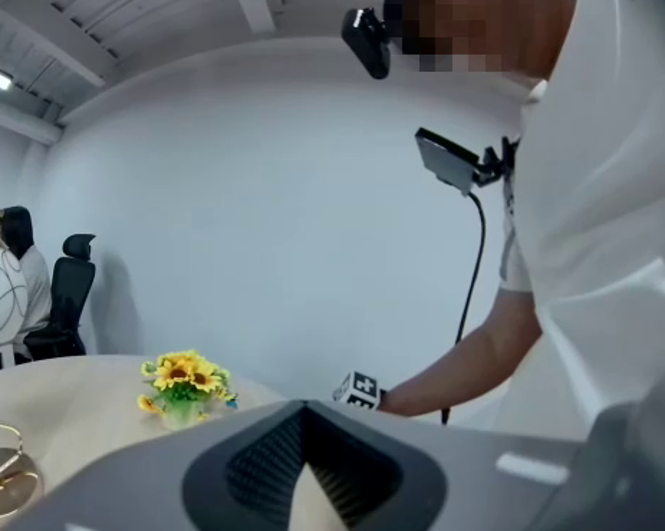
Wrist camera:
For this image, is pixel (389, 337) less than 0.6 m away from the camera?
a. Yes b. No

b.

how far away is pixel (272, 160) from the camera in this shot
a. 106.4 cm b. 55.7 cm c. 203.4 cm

a.

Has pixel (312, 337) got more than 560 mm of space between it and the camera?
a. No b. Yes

b.

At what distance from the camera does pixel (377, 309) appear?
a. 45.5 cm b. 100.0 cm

b.

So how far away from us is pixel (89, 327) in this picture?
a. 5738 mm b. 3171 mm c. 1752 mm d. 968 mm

d.

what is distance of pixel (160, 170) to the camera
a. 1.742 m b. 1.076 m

b.

